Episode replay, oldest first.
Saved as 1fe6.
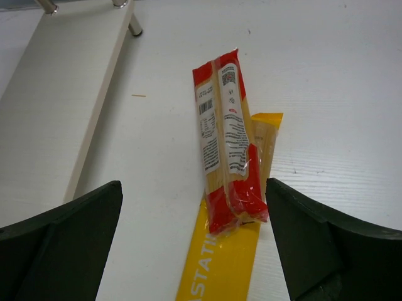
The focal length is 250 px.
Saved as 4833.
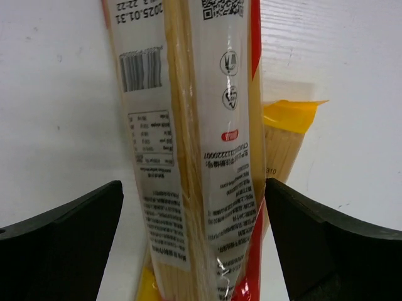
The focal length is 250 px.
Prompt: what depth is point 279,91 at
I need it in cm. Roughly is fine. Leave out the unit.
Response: 17

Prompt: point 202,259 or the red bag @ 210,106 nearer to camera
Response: red bag @ 210,106

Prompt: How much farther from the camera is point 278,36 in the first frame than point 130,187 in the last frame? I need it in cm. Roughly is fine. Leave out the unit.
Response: 25

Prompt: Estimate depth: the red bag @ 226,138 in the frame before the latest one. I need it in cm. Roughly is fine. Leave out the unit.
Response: 32

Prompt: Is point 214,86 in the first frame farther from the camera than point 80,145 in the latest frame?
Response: Yes.

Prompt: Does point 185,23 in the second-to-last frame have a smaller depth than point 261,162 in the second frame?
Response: No.

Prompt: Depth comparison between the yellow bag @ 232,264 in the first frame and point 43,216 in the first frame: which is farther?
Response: yellow bag @ 232,264 in the first frame

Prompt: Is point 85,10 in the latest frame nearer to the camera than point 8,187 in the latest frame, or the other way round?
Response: point 85,10 in the latest frame

